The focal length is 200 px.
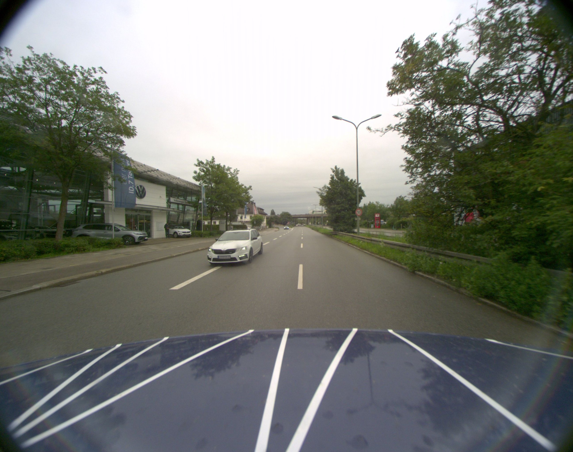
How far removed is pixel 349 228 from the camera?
2113cm

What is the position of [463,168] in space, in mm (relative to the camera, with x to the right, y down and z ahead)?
(4061, -1383, 4645)

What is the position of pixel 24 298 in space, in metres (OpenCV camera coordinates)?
(-6.99, 1.86, 5.35)

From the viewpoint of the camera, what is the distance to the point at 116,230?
15254 millimetres

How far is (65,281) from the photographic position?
6641 millimetres

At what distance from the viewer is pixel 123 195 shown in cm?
1432

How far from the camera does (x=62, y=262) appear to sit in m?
9.55

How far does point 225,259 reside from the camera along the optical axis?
7775 millimetres

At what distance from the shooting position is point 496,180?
11.1 ft

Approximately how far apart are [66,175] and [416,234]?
18225 millimetres

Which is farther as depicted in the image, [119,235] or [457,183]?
[119,235]

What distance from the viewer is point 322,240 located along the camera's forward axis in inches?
775

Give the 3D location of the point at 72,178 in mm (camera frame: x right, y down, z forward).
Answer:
(-12740, -2964, 11907)

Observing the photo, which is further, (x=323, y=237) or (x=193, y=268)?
(x=323, y=237)

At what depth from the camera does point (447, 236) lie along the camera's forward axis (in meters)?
6.91

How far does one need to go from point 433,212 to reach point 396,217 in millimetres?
50737

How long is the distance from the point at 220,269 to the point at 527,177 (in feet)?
28.0

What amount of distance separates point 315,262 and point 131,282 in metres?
6.73

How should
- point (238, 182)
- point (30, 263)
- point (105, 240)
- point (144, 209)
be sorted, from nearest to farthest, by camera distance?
point (30, 263), point (105, 240), point (144, 209), point (238, 182)

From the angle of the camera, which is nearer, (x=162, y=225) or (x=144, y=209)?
(x=144, y=209)

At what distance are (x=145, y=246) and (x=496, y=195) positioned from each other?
19692mm

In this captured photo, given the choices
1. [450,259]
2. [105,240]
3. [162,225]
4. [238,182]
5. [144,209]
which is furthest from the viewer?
[238,182]

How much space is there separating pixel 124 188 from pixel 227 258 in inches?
474
